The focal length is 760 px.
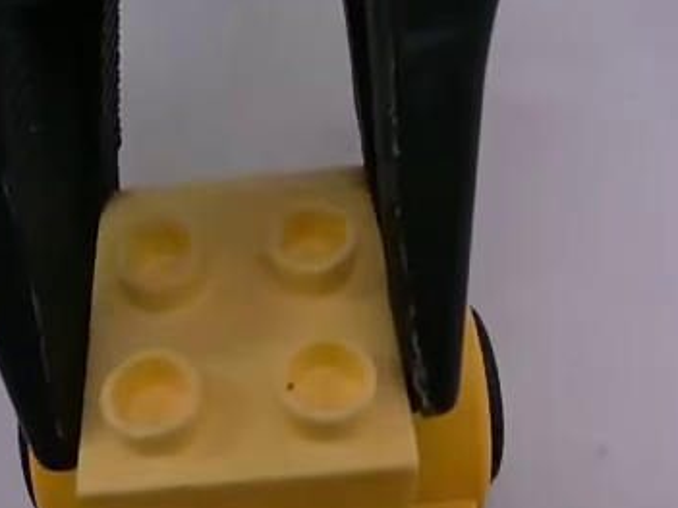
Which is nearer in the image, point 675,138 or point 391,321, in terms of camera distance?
point 391,321

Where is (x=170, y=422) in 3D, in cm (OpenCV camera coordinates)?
(-1.7, 1.7, 7.5)

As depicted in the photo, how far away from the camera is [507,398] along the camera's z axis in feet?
0.408

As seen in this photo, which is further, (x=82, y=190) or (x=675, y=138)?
(x=675, y=138)

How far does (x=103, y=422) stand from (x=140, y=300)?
0.015 meters

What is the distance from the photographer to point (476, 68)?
67mm

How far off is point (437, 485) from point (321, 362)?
24 mm

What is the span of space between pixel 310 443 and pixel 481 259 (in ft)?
0.246

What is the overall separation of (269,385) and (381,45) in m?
0.036

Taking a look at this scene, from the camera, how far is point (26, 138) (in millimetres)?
69

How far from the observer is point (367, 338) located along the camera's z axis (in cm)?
8.3

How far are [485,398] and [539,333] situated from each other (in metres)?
0.042

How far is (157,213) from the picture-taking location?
0.090 m

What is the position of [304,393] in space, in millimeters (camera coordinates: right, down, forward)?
(-4, 15, 78)

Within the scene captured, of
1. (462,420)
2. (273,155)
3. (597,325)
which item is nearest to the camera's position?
(462,420)

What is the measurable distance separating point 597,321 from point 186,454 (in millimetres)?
85

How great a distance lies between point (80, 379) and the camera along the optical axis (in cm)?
7.7

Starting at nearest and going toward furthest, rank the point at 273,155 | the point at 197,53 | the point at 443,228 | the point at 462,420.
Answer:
the point at 443,228, the point at 462,420, the point at 273,155, the point at 197,53

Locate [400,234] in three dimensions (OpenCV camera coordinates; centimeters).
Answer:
(0.6, -0.2, 7.1)

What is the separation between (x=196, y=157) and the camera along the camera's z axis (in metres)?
0.159

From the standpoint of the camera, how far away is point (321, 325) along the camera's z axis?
3.29 inches

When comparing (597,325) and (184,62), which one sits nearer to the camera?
(597,325)

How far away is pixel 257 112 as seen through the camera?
168 millimetres
